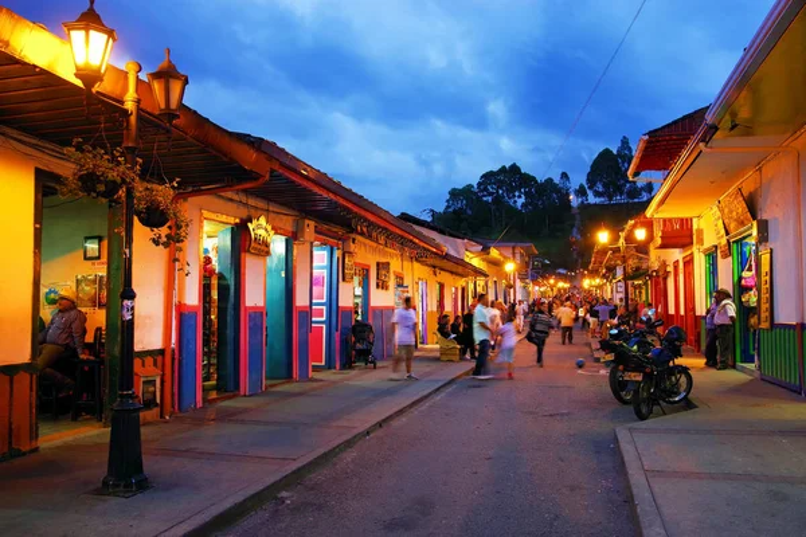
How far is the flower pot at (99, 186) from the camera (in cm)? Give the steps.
Edges: (77, 178), (119, 193)
Physical span ≈ 38.7 cm
Apparent span = √((119 − 77)² + (193 − 178)²) = 45 px
Focal length ≈ 660 px
Depth = focal length × physical span / apparent span = 660 × 38.7 / 45 = 567.6 cm
